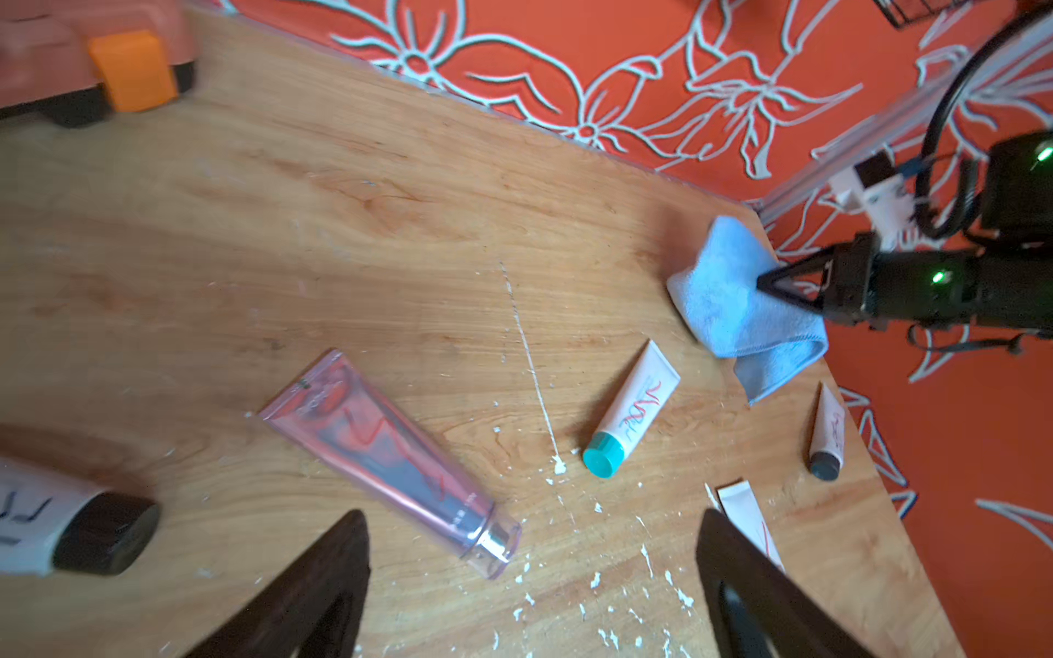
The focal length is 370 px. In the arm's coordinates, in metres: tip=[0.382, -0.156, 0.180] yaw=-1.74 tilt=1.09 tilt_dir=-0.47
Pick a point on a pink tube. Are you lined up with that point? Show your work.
Pink tube: at (392, 455)
Spot straight below the gripper: (396, 545)
Error right in the image ~ -0.014 m
Error up in the image ~ 0.042 m
Image right, in the arm's axes = (cos(yaw), sin(yaw)) = (cos(-1.74), sin(-1.74)) = (-0.168, -0.986)
Image up, in the arm's axes = (-sin(yaw), cos(yaw)) = (0.986, -0.168)
Move = error right * image right + error up * image up = -0.014 * (-0.168, -0.986) + 0.042 * (0.986, -0.168) = (0.044, 0.007) m
New position = tip + move = (0.382, -0.156) + (0.044, 0.007) = (0.426, -0.149) m
Length of the move = sqrt(0.044**2 + 0.007**2) = 0.045 m
Lined up (within 0.02 m)? 0.045 >= 0.02, so no
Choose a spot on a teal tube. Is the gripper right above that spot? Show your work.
Teal tube: at (635, 410)
Spot straight below the gripper: (396, 545)
Error right in the image ~ 0.177 m
Error up in the image ~ 0.095 m
Image right, in the arm's axes = (cos(yaw), sin(yaw)) = (cos(-1.74), sin(-1.74)) = (-0.168, -0.986)
Image up, in the arm's axes = (-sin(yaw), cos(yaw)) = (0.986, -0.168)
Move = error right * image right + error up * image up = 0.177 * (-0.168, -0.986) + 0.095 * (0.986, -0.168) = (0.064, -0.190) m
New position = tip + move = (0.382, -0.156) + (0.064, -0.190) = (0.446, -0.346) m
Length of the move = sqrt(0.064**2 + (-0.190)**2) = 0.200 m
Lined up (within 0.02 m)? 0.200 >= 0.02, so no
